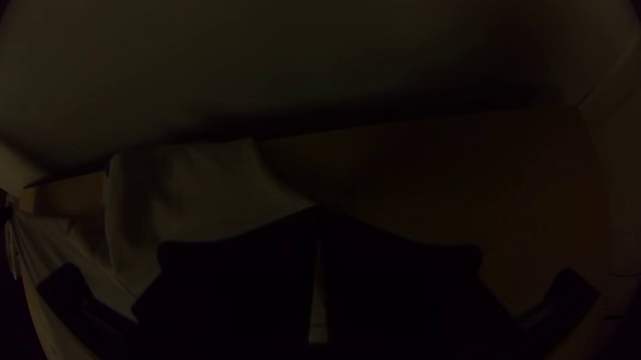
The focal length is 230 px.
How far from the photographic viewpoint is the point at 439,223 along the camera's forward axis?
11.5 cm

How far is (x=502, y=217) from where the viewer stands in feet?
0.360

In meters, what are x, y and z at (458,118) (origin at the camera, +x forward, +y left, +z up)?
(0.140, -0.099, 0.024)

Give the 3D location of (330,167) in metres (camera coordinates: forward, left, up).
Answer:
(0.135, -0.007, -0.009)

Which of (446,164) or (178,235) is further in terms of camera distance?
(446,164)

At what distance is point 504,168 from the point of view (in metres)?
0.122

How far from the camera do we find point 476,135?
0.441 feet

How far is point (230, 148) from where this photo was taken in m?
0.125

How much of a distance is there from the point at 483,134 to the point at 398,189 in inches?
3.18

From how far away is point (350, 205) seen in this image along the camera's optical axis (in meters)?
0.125

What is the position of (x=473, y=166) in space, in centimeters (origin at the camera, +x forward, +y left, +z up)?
(12.6, -10.1, -0.9)

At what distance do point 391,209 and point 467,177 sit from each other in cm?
5.6

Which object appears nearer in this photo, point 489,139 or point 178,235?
point 178,235

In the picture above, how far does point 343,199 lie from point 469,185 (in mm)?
81

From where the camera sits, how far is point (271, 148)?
137mm

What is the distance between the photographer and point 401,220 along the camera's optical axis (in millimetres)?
119

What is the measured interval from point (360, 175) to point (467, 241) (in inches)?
3.12

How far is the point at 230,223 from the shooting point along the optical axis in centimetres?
10.9

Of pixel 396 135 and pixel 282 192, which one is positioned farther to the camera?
pixel 396 135

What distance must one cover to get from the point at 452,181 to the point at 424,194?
0.022 m

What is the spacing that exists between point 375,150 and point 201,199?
10.6cm
